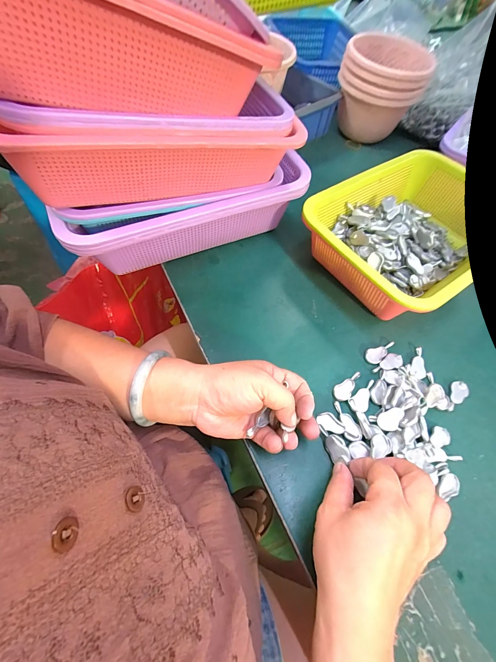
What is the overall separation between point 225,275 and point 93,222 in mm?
161

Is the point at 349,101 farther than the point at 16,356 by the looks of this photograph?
Yes

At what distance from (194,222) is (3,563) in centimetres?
29.5

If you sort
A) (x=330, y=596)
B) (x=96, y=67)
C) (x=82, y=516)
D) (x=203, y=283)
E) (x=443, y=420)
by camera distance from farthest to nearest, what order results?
(x=203, y=283) > (x=443, y=420) > (x=96, y=67) > (x=330, y=596) > (x=82, y=516)

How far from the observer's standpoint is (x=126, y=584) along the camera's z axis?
0.131m

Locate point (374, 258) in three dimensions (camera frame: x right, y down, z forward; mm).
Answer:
(152, -87, 343)

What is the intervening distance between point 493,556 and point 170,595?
28.0 centimetres

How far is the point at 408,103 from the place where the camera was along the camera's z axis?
0.499 metres

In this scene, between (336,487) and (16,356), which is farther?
(336,487)

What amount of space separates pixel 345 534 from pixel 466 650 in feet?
0.468

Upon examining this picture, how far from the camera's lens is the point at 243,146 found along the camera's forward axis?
0.279m

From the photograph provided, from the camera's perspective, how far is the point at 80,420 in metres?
0.165

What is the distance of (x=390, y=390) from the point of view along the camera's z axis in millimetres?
306

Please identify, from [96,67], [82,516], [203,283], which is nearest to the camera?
[82,516]

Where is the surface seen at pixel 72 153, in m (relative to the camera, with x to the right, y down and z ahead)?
(-0.140, -0.141, 0.226)

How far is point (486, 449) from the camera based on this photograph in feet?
0.946

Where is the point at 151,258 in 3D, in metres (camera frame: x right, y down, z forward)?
(-0.121, -0.091, 0.357)

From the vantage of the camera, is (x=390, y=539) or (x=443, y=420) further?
(x=443, y=420)

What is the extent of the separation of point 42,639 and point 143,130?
0.308 meters

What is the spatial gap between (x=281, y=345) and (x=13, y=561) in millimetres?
271

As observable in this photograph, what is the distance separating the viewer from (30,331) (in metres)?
0.233

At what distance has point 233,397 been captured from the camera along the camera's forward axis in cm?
22.4

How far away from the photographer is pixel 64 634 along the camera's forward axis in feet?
0.358
